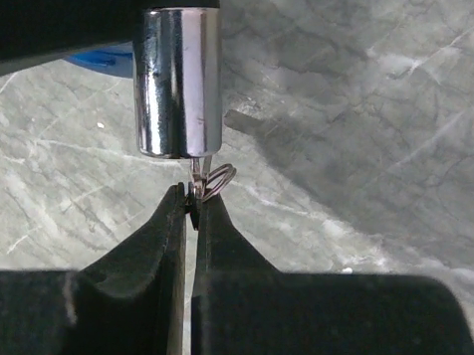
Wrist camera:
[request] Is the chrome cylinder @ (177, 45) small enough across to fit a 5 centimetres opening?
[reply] Yes.
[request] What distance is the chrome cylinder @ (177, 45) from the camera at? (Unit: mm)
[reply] 111 millimetres, roughly.
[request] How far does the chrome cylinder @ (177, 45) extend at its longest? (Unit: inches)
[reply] My estimate is 1.5 inches.
